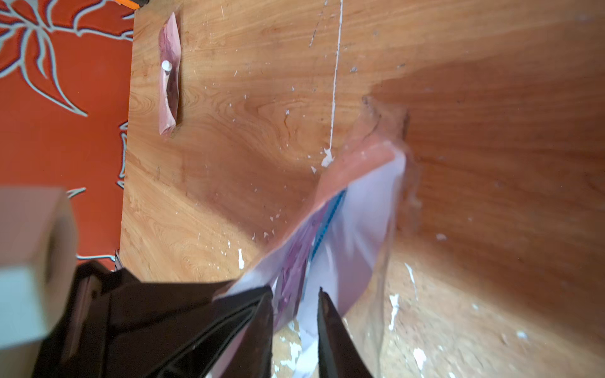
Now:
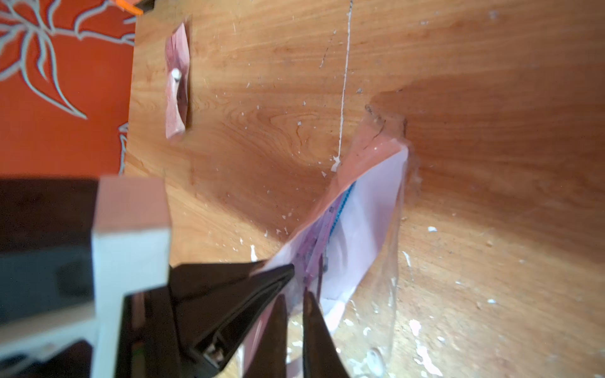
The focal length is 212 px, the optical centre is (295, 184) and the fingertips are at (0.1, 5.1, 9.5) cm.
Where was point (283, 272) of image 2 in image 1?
[256, 296]
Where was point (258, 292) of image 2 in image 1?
[222, 321]
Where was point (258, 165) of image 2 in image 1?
[246, 161]
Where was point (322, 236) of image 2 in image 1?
[304, 252]
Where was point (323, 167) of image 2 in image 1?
[313, 161]
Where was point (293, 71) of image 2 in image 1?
[282, 53]
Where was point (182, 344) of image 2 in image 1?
out of view
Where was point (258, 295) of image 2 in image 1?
[222, 324]
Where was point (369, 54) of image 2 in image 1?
[365, 25]
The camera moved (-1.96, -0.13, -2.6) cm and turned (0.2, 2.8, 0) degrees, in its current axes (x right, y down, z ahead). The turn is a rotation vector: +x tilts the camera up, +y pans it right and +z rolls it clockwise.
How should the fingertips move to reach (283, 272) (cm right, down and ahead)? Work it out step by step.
In image 1: (256, 296)
Lens distortion: small
Without the rotation = (256, 296) rotated by (-0.2, -2.8, 0) degrees = (245, 298)
Parallax in x = 245 − 283 = -38 px
Pixels from centre = 245 − 295 = -50 px
Depth = (focal length × move right − pixels from centre × move ahead) / parallax = (212 × (-1.96) − (-50) × (-2.6)) / (-38) = (-415.52 − 130) / (-38) = -545.52 / (-38) = 14.4 cm
Right of the camera ≈ -0.8 cm
Down from the camera ≈ 5.6 cm
From the fingertips = (right, down, depth) − fingertips = (-0.8, 5.6, 14.4) − (0.1, 5.1, 9.5) = (-0.9, 0.5, 4.9) cm
Is that point where the fingertips would close? no
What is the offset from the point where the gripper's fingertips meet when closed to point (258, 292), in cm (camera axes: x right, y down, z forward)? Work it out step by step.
In image 1: (222, 321)
Lens distortion: small
Without the rotation = (222, 321) rotated by (-0.2, -2.8, 0) degrees = (210, 325)
Parallax in x = 210 − 258 = -48 px
Pixels from centre = 210 − 295 = -85 px
Depth = (focal length × move right − pixels from centre × move ahead) / parallax = (212 × (-1.96) − (-85) × (-2.6)) / (-48) = (-415.52 − 221) / (-48) = -636.52 / (-48) = 13.3 cm
Right of the camera ≈ -2.3 cm
Down from the camera ≈ 6.3 cm
From the fingertips = (right, down, depth) − fingertips = (-2.3, 6.3, 13.3) − (0.1, 5.1, 9.5) = (-2.4, 1.2, 3.8) cm
Is that point where the fingertips would close? no
